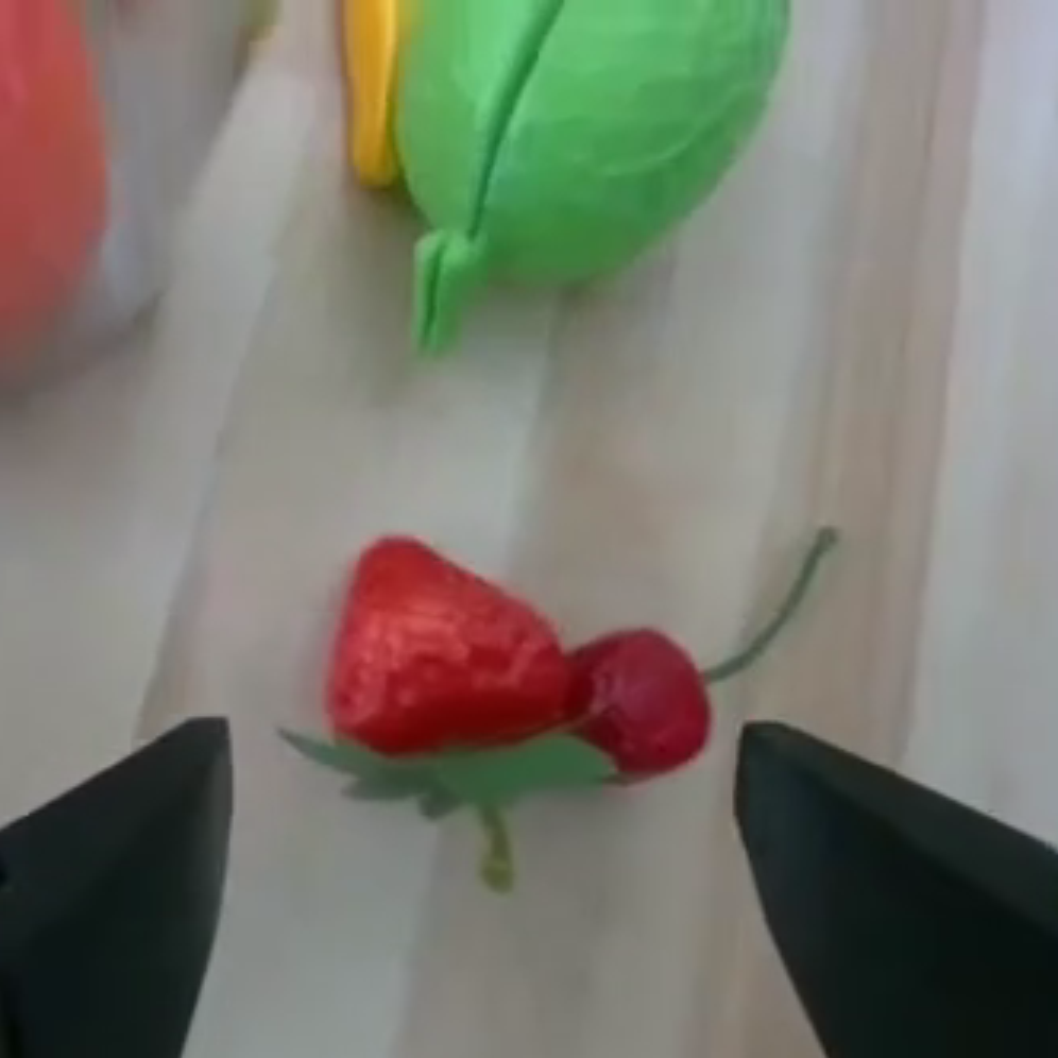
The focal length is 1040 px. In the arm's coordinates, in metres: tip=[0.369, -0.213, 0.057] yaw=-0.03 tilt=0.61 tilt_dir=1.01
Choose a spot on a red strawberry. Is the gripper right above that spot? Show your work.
Red strawberry: pixel (444, 648)
Where the gripper would land: (400, 763)
Error right in the picture ≈ 0.004 m
Error up in the picture ≈ 0.015 m
Picture right, in the arm's axes = (cos(yaw), sin(yaw)) = (cos(-0.03), sin(-0.03)) = (1.000, -0.030)
Picture up, in the arm's axes = (-sin(yaw), cos(yaw)) = (0.030, 1.000)
Move = error right · picture right + error up · picture up = 0.004 · (1.000, -0.030) + 0.015 · (0.030, 1.000) = (0.004, 0.015) m
New position = tip + move = (0.369, -0.213) + (0.004, 0.015) = (0.373, -0.198) m
Distance to move = √(0.004² + 0.015²) = 0.016 m
Lined up (within 0.02 m)? 0.016 < 0.02, so yes
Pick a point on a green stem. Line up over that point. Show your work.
Green stem: pixel (779, 623)
Where the gripper would land: (400, 763)
Error right in the picture ≈ 0.069 m
Error up in the picture ≈ 0.023 m
Picture right, in the arm's axes = (cos(yaw), sin(yaw)) = (cos(-0.03), sin(-0.03)) = (1.000, -0.030)
Picture up, in the arm's axes = (-sin(yaw), cos(yaw)) = (0.030, 1.000)
Move = error right · picture right + error up · picture up = 0.069 · (1.000, -0.030) + 0.023 · (0.030, 1.000) = (0.070, 0.021) m
New position = tip + move = (0.369, -0.213) + (0.070, 0.021) = (0.439, -0.192) m
Distance to move = √(0.070² + 0.021²) = 0.073 m
Lined up already (within 0.02 m)? 0.073 ≥ 0.02, so no
